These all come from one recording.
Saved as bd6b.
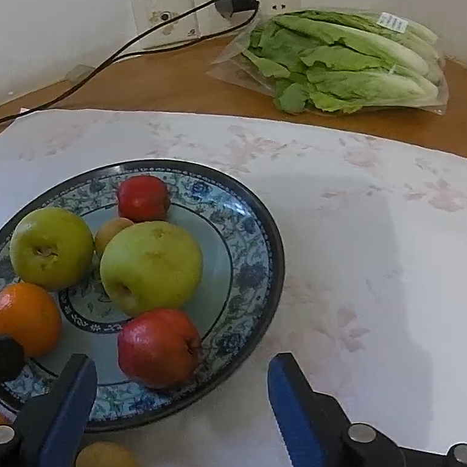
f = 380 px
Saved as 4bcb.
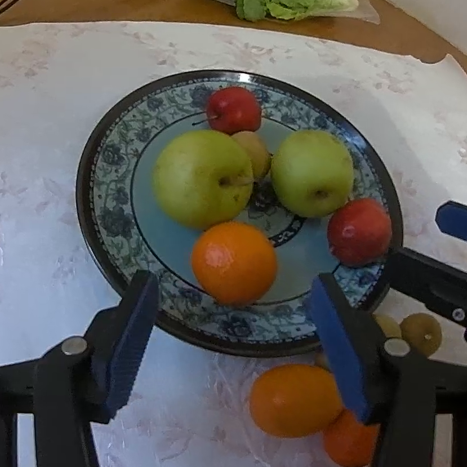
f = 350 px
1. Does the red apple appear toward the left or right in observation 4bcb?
Right
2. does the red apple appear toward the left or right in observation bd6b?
Left
